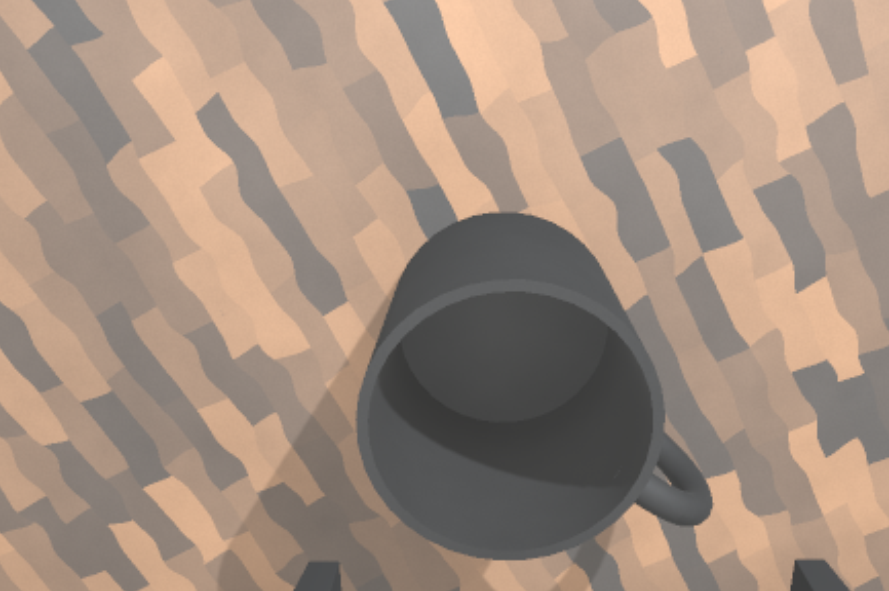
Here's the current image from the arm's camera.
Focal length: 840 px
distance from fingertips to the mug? Right now, the mug is 13.0 cm from the gripper tips.
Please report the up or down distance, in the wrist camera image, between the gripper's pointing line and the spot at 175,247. Seen from the wrist camera, the spot at 175,247 sits off the gripper axis vertically, at 4.0 cm up.
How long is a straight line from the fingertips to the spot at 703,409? Distance from the claw tips to the spot at 703,409 is estimated at 14.9 cm.
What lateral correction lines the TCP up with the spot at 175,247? The horizontal offset in the image from the tool tip to the spot at 175,247 is 12.1 cm left.
